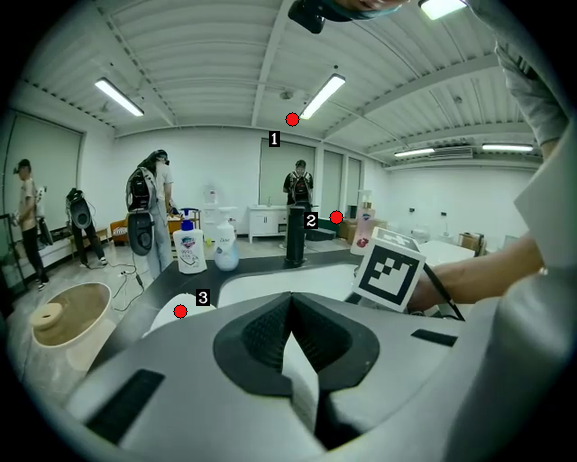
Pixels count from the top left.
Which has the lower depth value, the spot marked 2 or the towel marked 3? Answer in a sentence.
It's the towel marked 3.
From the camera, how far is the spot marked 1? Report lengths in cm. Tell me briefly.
Looks like 273 centimeters.
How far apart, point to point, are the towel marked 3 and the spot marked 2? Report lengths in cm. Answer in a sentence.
That's roughly 459 centimeters.
